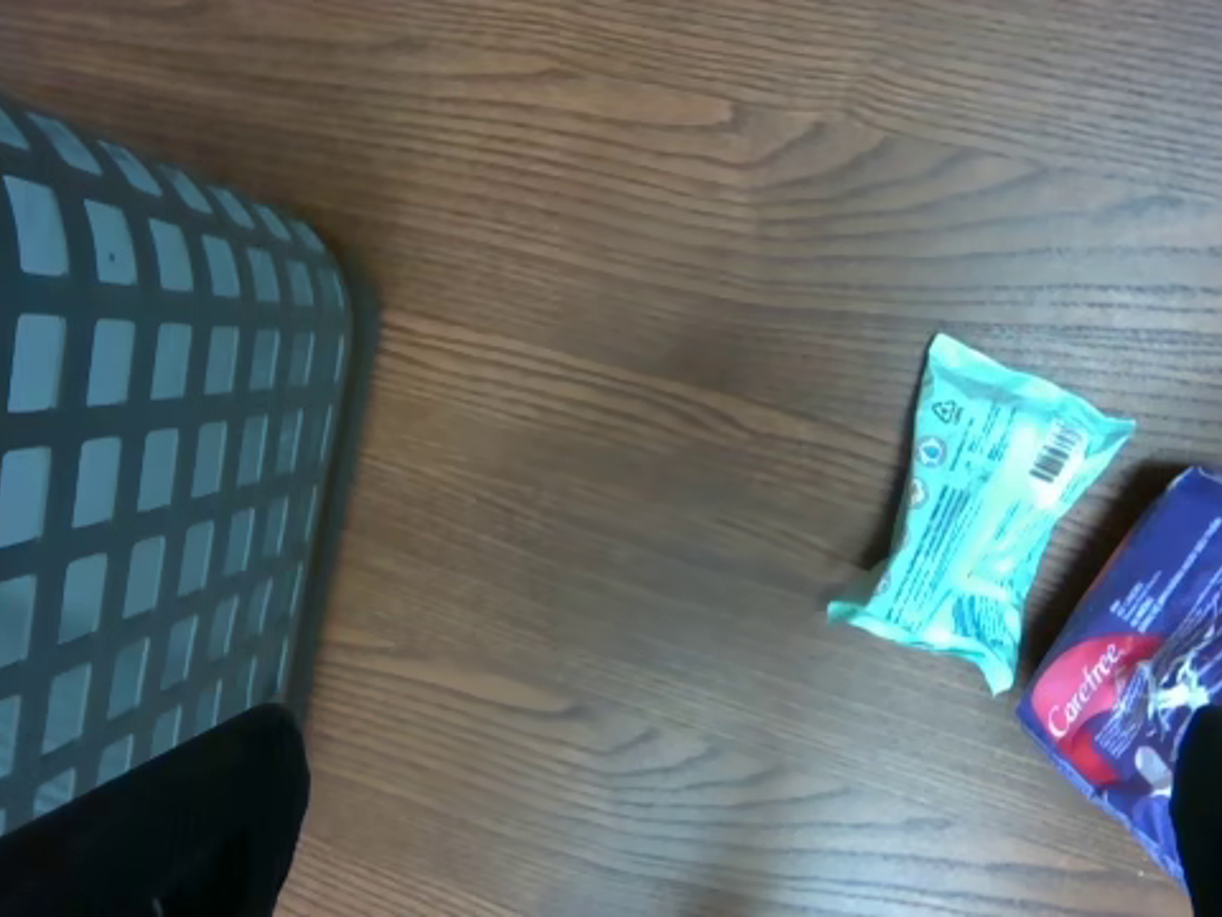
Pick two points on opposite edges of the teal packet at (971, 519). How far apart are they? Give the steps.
True size: about 12.1 cm
Endpoints: (914, 646), (1035, 377)
Size in the image = sqrt((1035 - 914)^2 + (646 - 377)^2) = 295 px
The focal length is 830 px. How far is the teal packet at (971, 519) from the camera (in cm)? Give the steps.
Distance from the camera = focal length * true size / size in the image = 830 * 12.1 / 295 = 34.0 cm
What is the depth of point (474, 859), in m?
0.42
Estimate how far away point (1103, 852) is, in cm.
36.3
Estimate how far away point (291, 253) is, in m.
0.32
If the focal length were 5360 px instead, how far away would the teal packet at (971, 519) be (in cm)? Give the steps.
Distance from the camera = focal length * true size / size in the image = 5360 * 12.1 / 295 = 219.9 cm
